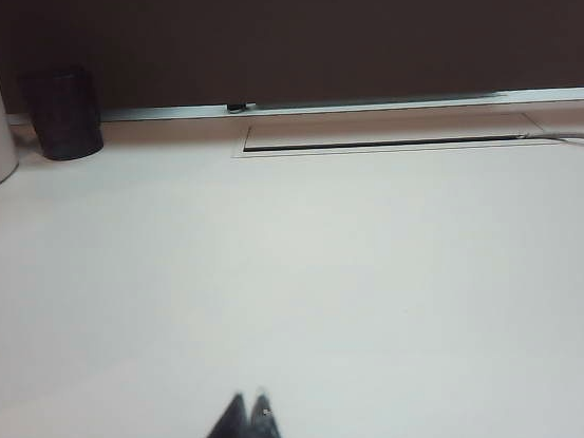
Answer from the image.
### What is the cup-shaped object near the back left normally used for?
Holding drinks or small items

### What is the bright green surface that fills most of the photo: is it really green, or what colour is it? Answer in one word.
White

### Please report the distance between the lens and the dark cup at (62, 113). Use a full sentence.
The z-distance from the camera to the dark cup at (62, 113) is 21.8 in.

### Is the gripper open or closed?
The gripper looks closed, with its tips close together.

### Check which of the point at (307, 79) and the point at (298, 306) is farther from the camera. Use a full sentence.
Comparing how far the point at (307, 79) and the point at (298, 306) are from the camera, the farther is the point at (307, 79).

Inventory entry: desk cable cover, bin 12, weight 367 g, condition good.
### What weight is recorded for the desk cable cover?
367 g

